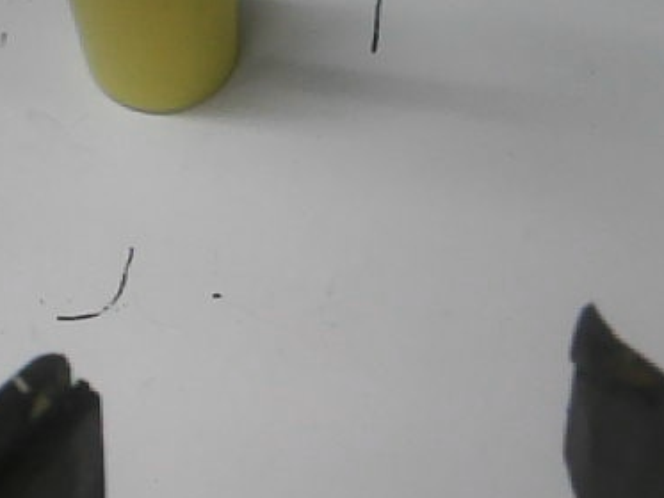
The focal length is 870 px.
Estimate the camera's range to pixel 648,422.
93 mm
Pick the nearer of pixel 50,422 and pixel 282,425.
pixel 50,422
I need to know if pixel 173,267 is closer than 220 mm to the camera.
no
